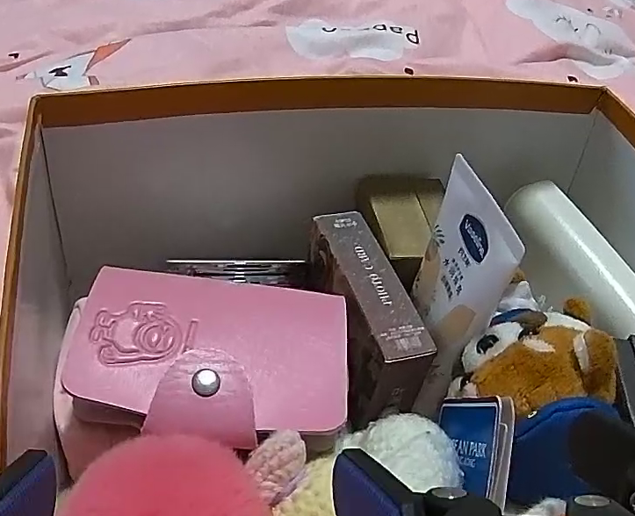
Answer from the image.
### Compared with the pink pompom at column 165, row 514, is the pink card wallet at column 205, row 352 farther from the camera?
yep

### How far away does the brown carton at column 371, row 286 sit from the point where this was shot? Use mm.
about 278 mm

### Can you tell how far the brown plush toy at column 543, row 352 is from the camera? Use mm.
about 218 mm

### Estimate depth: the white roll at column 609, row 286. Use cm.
about 29.4 cm

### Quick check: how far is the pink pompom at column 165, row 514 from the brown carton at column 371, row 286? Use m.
about 0.140 m

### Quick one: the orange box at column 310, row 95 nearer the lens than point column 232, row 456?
nope

